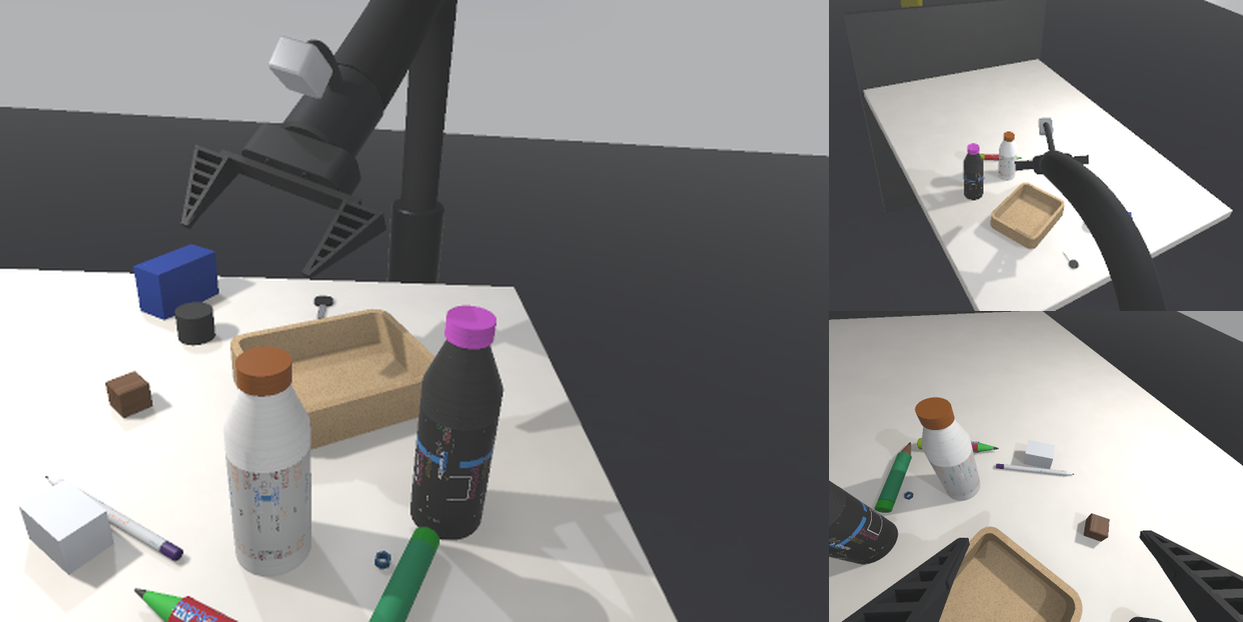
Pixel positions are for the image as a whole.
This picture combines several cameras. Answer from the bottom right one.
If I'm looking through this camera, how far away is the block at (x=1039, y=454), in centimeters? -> Its depth is about 30.3cm.
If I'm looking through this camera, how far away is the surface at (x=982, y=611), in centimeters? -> Its depth is about 20.5cm.
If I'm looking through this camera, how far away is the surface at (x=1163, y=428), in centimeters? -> Its depth is about 42.7cm.
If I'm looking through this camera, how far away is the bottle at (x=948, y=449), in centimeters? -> Its depth is about 18.9cm.
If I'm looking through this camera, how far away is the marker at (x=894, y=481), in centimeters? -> Its depth is about 26.0cm.
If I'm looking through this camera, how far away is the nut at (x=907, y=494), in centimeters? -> Its depth is about 26.8cm.
